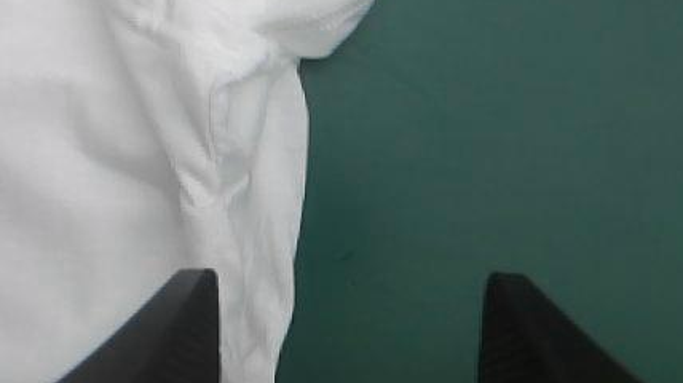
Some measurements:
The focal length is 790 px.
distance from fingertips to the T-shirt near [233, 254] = 176 mm
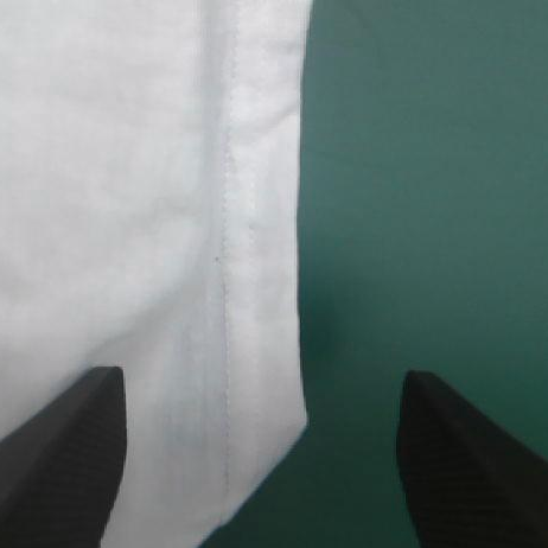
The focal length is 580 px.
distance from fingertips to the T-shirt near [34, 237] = 59 mm
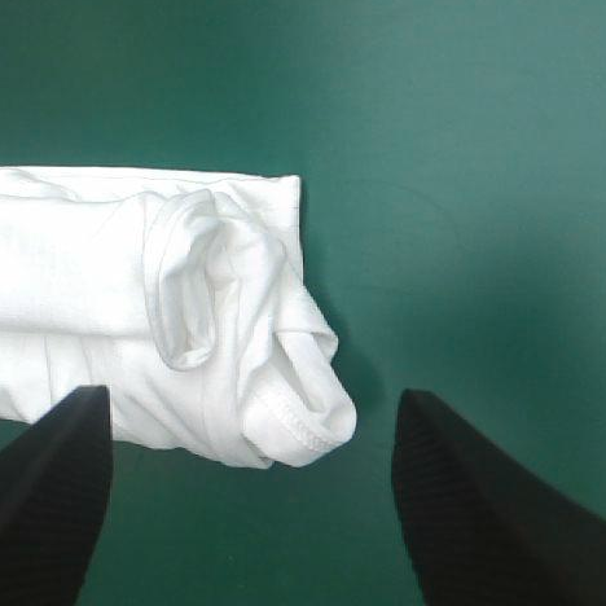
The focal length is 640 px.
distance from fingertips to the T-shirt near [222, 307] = 120 mm
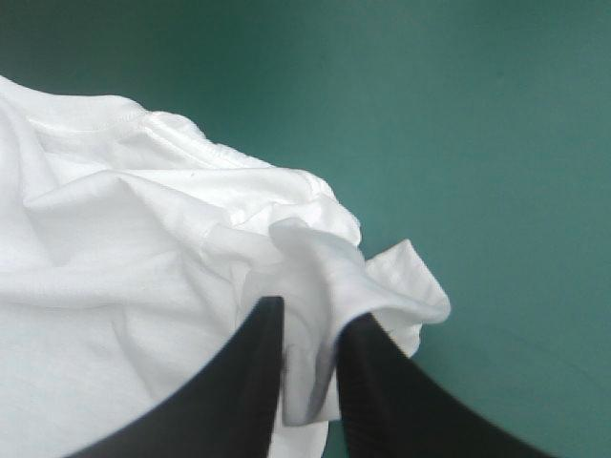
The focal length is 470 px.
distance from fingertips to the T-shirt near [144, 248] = 134 mm
